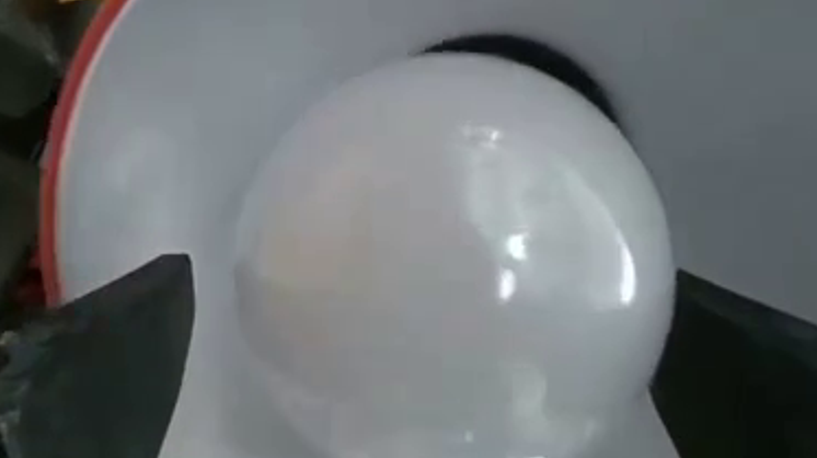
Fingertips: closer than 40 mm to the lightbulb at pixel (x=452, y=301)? yes
